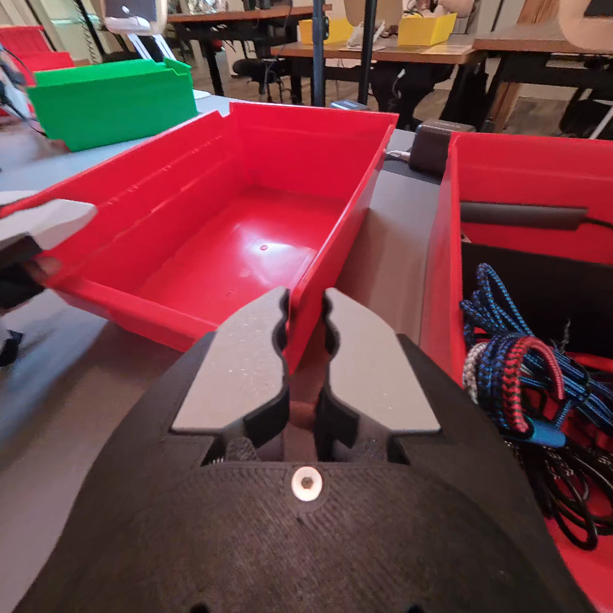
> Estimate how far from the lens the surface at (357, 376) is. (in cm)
Estimated at 7.8 cm.
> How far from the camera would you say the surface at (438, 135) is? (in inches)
The depth is 14.5 in.
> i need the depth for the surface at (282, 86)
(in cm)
The surface at (282, 86) sits about 250.1 cm away.
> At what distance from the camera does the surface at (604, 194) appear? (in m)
About 0.224 m.
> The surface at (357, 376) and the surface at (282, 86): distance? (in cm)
~325.8 cm
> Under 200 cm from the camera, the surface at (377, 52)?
Yes
